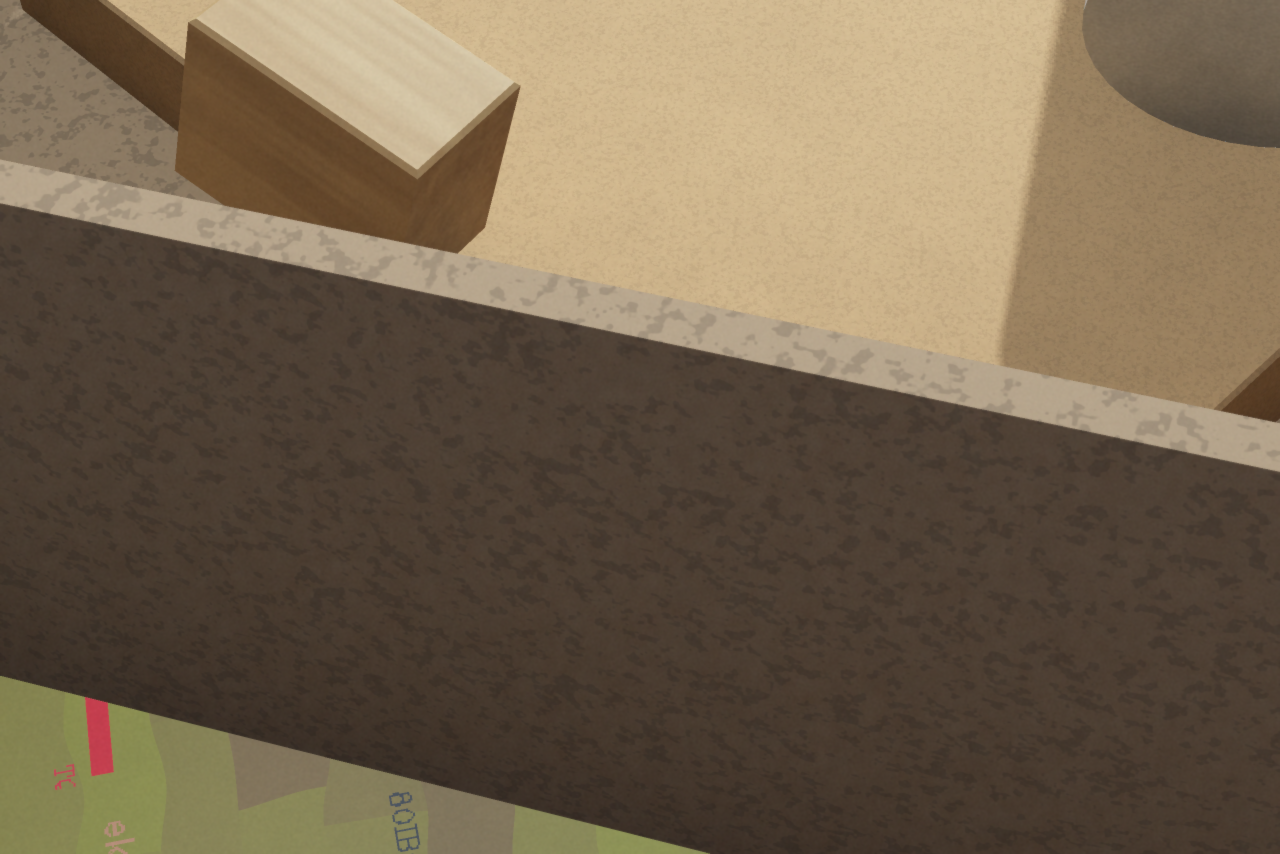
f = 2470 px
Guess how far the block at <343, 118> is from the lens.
0.376 m
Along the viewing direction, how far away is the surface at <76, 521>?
0.359 m
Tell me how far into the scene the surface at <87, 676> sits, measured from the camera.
0.396 m
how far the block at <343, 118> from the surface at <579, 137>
0.074 m
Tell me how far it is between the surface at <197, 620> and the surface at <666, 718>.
0.074 m
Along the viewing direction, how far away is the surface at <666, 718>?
0.354 m
